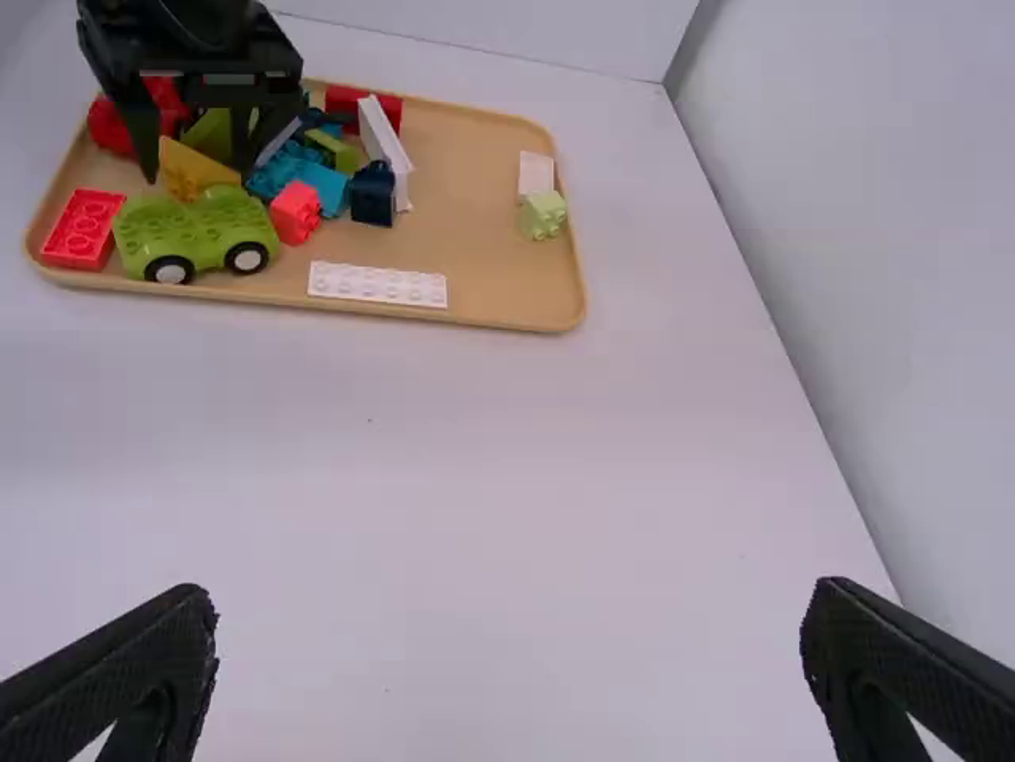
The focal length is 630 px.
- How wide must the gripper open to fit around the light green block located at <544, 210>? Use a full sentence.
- Width-wise, the light green block located at <544, 210> comes in at 38 mm.
